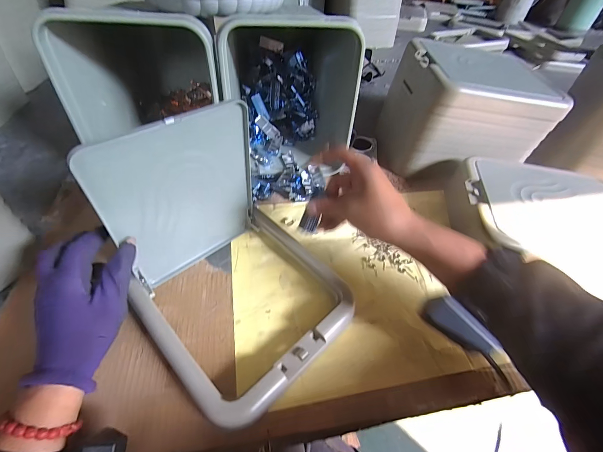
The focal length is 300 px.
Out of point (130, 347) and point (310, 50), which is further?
point (310, 50)

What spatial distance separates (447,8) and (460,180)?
69.53 inches

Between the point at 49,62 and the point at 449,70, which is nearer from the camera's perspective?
the point at 49,62

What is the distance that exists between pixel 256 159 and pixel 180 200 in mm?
261

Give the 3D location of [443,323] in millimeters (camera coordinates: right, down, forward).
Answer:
(137, 93, 283)

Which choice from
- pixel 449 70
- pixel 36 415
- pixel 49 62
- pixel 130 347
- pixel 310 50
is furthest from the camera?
pixel 310 50

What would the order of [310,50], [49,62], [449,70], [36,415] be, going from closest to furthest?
[36,415]
[49,62]
[449,70]
[310,50]

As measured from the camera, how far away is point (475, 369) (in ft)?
1.132

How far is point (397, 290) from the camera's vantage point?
41.3 centimetres

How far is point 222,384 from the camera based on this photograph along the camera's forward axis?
32.0 cm

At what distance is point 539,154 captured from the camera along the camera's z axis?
68.2cm

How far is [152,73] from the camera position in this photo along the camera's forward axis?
0.695 m

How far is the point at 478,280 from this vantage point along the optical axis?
0.923 feet

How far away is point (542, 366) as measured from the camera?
257mm

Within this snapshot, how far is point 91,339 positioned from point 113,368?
83mm

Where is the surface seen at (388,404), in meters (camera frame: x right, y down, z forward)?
(0.094, 0.192, 0.317)

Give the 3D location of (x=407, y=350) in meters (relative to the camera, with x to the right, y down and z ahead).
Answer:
(0.126, 0.149, 0.352)

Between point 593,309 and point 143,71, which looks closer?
point 593,309

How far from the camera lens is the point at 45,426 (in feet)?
0.773

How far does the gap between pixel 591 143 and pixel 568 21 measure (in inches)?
71.56

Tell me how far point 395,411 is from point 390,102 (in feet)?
1.846

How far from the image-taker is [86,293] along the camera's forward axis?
0.914ft

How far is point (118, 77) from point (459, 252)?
0.673m
